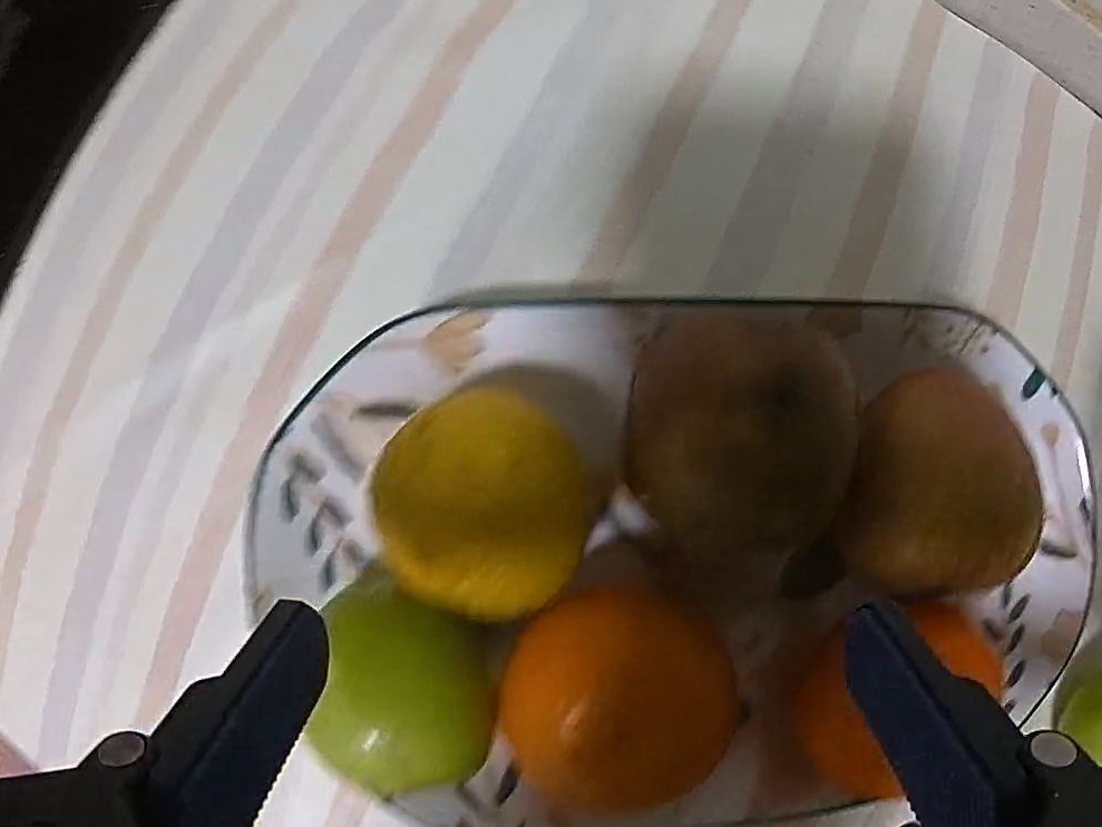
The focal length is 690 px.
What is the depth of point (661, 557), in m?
0.206
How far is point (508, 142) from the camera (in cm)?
22.5
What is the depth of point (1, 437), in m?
0.207
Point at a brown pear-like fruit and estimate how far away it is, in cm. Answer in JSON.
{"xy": [945, 492], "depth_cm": 15.1}
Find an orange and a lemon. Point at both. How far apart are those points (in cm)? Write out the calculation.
Orange: at (617, 708), depth ≈ 15.2 cm
Lemon: at (480, 487), depth ≈ 15.5 cm
Offset across the image ≈ 6.2 cm
Depth offset = 15.5 - 15.2 = 0.3 cm
Straight-line distance = sqrt(offset across the image^2 + depth offset^2) = sqrt(6.2^2 + 0.3^2) = 6.2 cm
